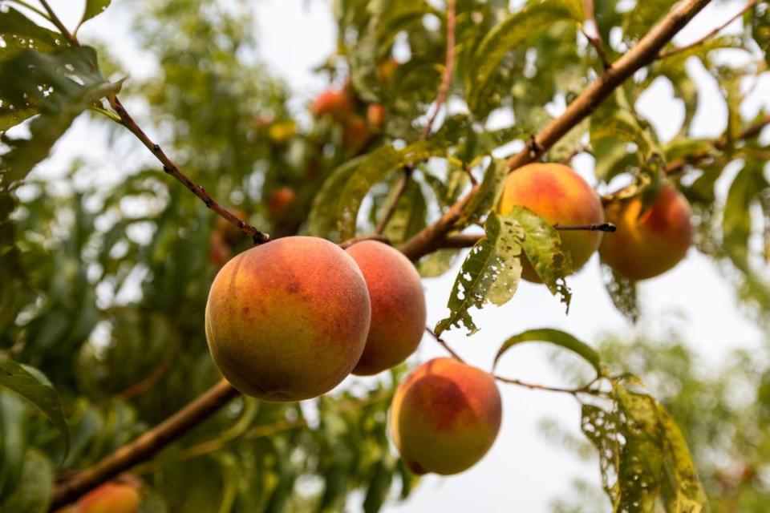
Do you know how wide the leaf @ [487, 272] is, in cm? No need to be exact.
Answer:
3
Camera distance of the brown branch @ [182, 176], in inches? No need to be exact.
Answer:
18
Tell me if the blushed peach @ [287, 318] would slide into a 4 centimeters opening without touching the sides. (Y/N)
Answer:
N
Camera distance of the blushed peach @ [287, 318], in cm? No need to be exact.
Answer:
47
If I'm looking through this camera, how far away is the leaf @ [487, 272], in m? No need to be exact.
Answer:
0.49
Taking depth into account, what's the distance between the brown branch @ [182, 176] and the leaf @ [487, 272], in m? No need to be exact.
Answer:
0.15
